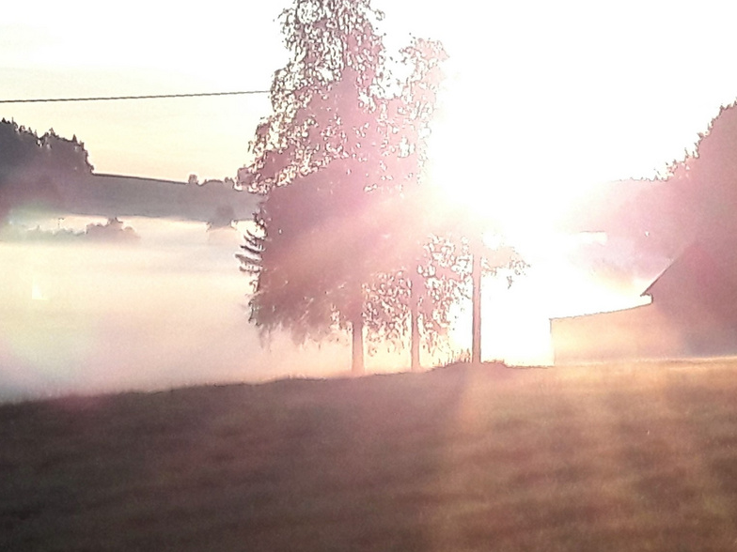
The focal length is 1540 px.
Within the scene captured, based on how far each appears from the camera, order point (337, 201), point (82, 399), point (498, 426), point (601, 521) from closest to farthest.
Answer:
1. point (601, 521)
2. point (498, 426)
3. point (82, 399)
4. point (337, 201)

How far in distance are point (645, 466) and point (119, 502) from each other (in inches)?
329

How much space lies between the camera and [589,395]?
3276 cm

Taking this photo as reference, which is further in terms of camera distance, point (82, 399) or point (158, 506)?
point (82, 399)

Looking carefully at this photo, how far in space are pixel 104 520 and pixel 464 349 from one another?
49.5 metres

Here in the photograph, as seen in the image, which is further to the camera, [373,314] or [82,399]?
[373,314]

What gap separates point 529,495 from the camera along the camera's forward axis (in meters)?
21.6

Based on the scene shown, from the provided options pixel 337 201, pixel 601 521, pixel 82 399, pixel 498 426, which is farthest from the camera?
pixel 337 201

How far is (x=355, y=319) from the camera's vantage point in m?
64.3

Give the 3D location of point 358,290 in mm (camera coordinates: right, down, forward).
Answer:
(-411, 584, 63117)

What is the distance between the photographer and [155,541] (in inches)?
836

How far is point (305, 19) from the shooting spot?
62344 millimetres

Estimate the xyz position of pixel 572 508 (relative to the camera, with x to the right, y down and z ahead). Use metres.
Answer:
(2.66, 3.02, 20.37)

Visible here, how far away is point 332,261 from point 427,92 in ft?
26.5

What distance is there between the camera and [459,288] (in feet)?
216

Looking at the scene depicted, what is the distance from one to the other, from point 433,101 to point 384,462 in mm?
39104

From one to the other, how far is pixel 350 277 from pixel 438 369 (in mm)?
15268

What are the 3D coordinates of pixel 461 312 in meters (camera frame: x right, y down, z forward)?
(4.06, 1.57, 68.17)

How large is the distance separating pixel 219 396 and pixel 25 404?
5.42 metres

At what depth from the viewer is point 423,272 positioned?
64.2 m

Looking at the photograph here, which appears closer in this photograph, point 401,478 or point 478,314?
point 401,478

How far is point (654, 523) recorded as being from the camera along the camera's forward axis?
18.8m

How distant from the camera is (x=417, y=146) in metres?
63.1
